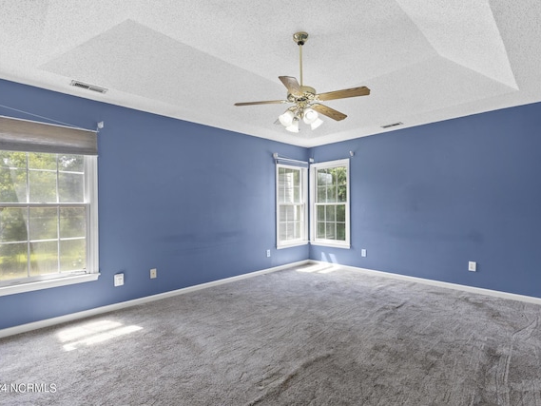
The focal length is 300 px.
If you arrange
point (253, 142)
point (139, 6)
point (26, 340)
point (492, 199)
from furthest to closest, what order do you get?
1. point (253, 142)
2. point (492, 199)
3. point (26, 340)
4. point (139, 6)

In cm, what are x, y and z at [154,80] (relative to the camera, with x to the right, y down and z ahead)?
(-118, -125, 313)

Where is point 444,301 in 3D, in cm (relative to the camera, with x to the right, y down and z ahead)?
(213, 121, 369)

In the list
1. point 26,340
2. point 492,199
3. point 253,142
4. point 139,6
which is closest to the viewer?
point 139,6

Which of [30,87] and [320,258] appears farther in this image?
[320,258]

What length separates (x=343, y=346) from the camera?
2.60 metres

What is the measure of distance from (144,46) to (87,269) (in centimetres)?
243

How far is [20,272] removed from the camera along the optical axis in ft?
10.0

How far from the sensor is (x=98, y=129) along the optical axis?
11.5ft

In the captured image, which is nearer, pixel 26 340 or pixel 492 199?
pixel 26 340

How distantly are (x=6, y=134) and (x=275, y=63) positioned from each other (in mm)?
2627

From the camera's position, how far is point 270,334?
2.88 m

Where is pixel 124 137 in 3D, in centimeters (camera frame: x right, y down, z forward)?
(-176, -79, 371)

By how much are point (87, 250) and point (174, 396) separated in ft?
7.11

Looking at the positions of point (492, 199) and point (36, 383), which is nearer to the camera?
point (36, 383)

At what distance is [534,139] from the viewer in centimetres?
359

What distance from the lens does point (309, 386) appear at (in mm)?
2057

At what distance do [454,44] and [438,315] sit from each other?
2.66 m

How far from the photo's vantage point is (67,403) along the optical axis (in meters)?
1.92

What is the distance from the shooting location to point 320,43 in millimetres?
2533

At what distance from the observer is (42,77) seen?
293cm

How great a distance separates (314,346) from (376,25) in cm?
264

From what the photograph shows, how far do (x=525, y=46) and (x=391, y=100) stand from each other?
1.47m
